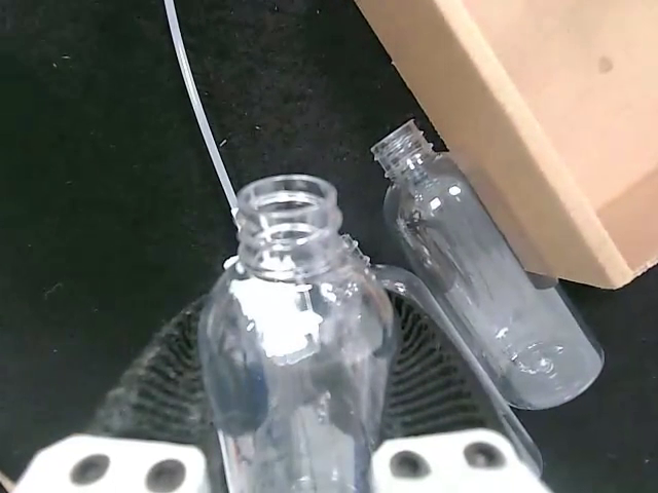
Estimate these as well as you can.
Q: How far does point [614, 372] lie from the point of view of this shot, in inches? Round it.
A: About 8in
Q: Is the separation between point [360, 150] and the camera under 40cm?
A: Yes
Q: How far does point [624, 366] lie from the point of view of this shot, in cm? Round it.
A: About 21cm
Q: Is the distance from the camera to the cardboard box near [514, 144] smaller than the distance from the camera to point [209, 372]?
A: No
